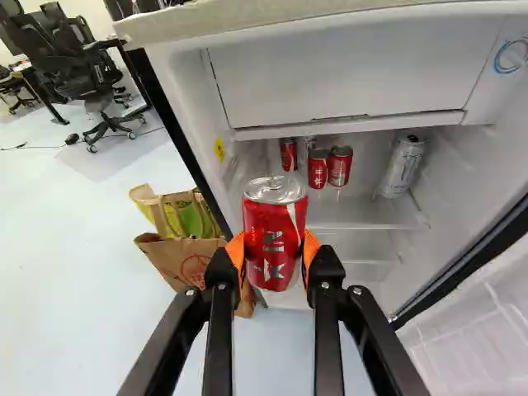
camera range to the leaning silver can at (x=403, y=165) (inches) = 17
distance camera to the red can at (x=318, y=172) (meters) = 0.52
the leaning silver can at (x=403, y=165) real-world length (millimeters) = 155
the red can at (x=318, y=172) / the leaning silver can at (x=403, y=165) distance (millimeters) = 190
